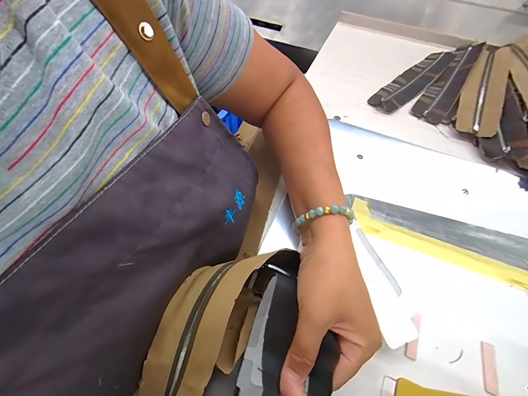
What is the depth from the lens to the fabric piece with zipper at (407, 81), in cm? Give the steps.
Opposite edges: (376, 108), (454, 52)
Real span across the line of sight ~ 19.2 cm
Span in the image = sqrt((454 - 376)**2 + (108 - 52)**2) = 96 px
Focal length ~ 240 px
Distance from the camera = focal length * real span / span in the image = 240 * 19.2 / 96 = 48.0 cm
